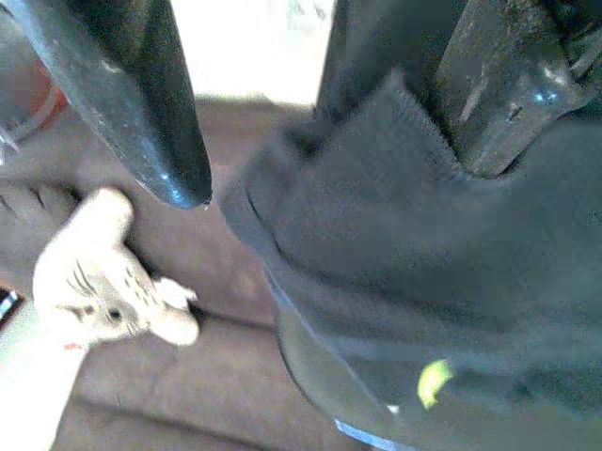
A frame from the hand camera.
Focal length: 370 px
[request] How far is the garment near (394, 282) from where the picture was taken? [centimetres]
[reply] 10.5 centimetres
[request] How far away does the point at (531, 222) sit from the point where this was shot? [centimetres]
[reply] 9.4 centimetres
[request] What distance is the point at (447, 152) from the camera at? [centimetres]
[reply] 8.1 centimetres
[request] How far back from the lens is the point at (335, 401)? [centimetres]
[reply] 43.1 centimetres
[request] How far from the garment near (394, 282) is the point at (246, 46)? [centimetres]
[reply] 91.5 centimetres
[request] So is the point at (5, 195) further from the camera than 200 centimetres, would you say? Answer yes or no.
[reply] no
